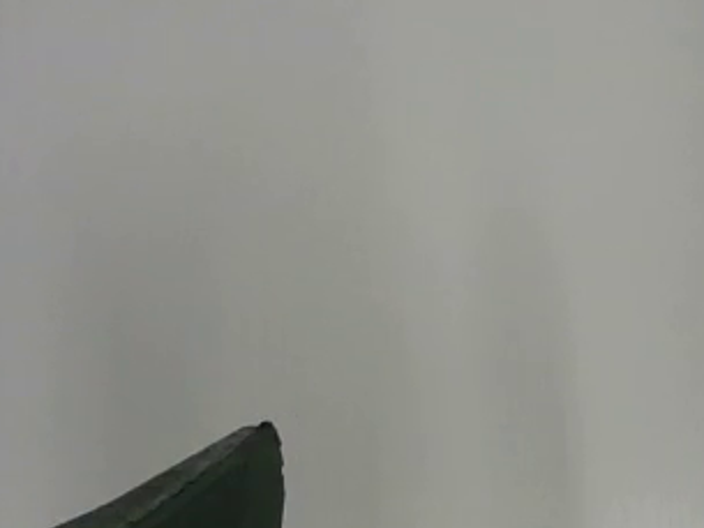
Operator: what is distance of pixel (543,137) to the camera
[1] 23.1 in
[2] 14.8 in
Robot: 2
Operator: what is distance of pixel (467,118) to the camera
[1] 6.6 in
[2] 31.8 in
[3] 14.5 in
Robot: 3
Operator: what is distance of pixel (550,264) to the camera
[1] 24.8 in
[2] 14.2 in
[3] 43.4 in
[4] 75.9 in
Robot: 2
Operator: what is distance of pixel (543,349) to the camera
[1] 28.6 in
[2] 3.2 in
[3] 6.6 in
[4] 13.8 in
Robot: 4
